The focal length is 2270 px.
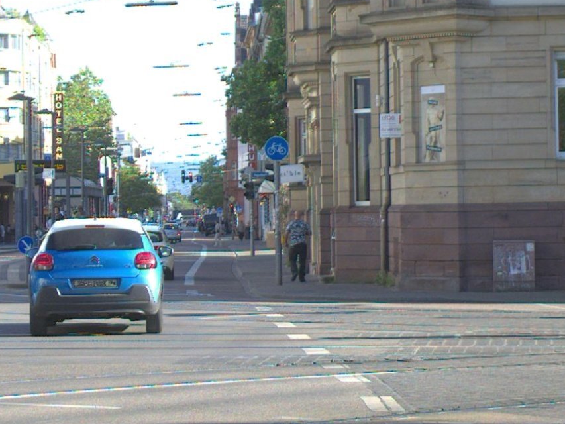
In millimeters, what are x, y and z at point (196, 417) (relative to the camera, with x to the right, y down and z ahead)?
(-651, 1544, 17193)

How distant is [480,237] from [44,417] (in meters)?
27.9

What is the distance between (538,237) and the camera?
146 ft

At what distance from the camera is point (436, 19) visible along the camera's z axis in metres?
44.5

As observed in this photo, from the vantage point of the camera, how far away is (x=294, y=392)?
1965 centimetres

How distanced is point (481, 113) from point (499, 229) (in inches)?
89.9

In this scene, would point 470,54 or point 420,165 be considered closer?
point 470,54

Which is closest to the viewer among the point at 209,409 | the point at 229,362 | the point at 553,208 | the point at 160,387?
the point at 209,409

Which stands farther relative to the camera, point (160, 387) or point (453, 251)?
point (453, 251)

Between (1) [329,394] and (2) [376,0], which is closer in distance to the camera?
(1) [329,394]

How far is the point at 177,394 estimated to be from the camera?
1969 cm

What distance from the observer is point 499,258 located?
44526 millimetres

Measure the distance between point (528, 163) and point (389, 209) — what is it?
734 cm

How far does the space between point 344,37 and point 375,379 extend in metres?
38.5

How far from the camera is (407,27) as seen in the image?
4513cm

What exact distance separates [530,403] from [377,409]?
4.23 feet

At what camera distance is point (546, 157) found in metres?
44.5

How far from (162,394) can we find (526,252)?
2513 cm

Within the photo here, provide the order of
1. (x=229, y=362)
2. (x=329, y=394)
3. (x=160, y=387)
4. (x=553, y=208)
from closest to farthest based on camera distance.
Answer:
(x=329, y=394), (x=160, y=387), (x=229, y=362), (x=553, y=208)

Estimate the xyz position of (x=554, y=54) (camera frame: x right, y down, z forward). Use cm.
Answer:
(530, -304, 4455)

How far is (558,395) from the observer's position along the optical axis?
18817 millimetres

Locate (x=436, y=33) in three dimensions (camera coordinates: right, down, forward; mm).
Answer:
(3011, -3477, 44759)

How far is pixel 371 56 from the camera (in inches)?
2029
